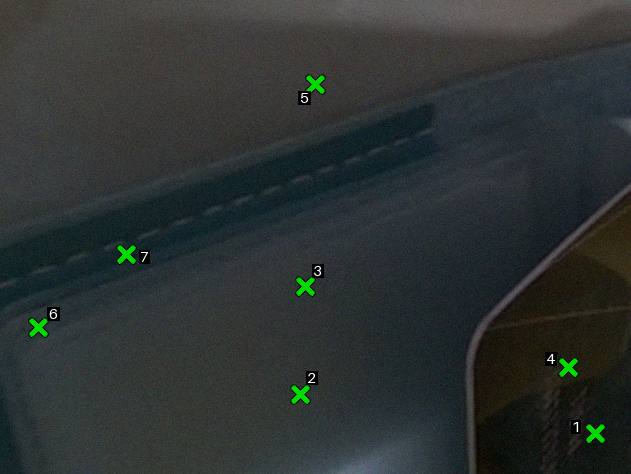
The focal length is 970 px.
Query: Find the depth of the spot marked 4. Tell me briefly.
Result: Estimated at 10.5cm.
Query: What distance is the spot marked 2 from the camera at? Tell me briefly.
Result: Around 11.3cm.
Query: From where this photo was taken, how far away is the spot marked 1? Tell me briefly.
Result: Roughly 11.2cm.
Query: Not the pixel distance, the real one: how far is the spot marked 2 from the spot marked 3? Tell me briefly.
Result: Straight line: 1.4cm.
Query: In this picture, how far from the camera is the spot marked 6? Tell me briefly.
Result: Estimated at 9.9cm.
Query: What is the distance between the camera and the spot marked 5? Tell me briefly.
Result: Looks like 10.0cm.
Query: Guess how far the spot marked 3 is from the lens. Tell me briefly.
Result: 10.7cm or so.
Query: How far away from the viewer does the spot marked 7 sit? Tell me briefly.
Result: 9.9cm.
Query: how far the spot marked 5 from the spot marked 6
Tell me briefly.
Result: Around 3.6cm.
